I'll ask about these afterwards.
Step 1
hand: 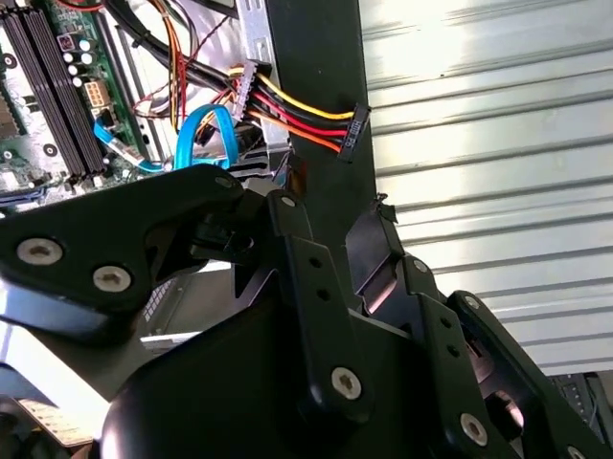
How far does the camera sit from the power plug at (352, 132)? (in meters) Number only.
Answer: 0.153
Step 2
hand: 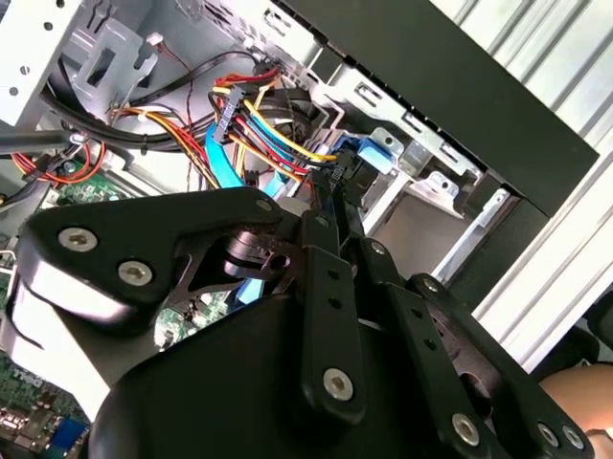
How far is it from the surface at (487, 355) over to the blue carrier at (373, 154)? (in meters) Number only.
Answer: 0.104
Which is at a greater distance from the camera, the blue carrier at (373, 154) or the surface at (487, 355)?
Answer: blue carrier at (373, 154)
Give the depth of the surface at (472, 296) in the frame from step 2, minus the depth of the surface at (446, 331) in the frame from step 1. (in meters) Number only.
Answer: 0.092
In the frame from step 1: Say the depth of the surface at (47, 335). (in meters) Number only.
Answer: 0.065
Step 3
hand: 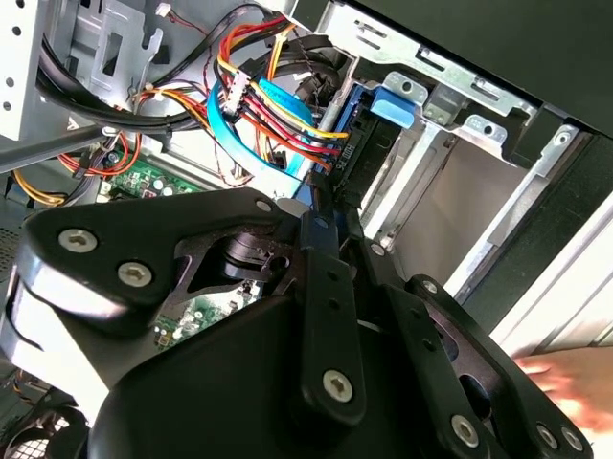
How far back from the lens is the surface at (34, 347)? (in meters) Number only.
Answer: 0.073
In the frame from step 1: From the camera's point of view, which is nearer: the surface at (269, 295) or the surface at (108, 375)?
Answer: surface at (108, 375)
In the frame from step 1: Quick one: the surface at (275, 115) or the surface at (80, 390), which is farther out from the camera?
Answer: surface at (275, 115)
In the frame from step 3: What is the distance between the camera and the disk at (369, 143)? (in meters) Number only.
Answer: 0.160
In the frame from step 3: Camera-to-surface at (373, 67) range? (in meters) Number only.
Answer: 0.149
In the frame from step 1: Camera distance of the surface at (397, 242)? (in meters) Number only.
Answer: 0.134
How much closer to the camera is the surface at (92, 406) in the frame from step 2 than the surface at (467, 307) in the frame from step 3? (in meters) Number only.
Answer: 0.097
